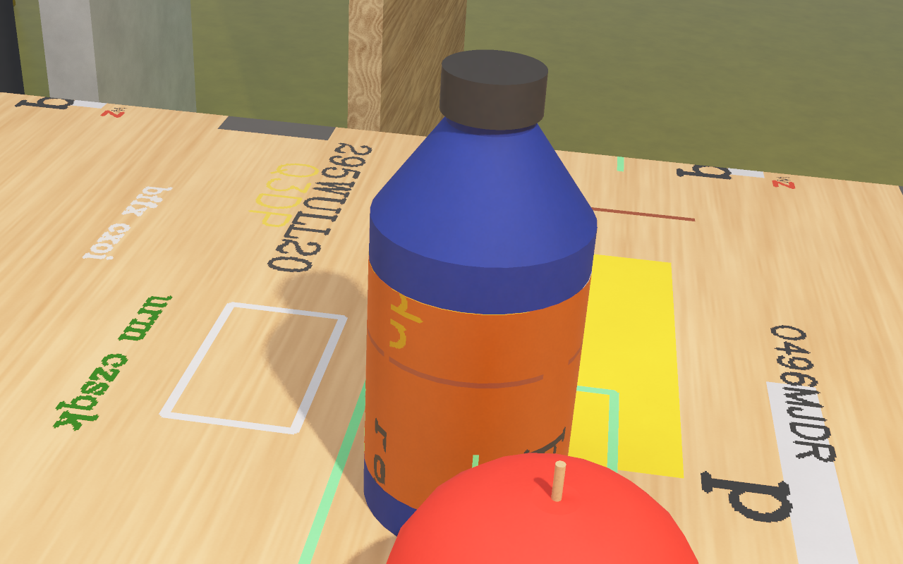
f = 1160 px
range to the bottle @ [473, 290]: 323 millimetres
the spot at pixel [461, 221] depth estimate: 321 millimetres
the spot at pixel [529, 457] depth (from camera): 297 millimetres
camera-to-spot at pixel [676, 551] distance: 278 millimetres
the spot at pixel [630, 304] z distance from camera: 517 millimetres
the spot at pixel [146, 495] depth: 386 millimetres
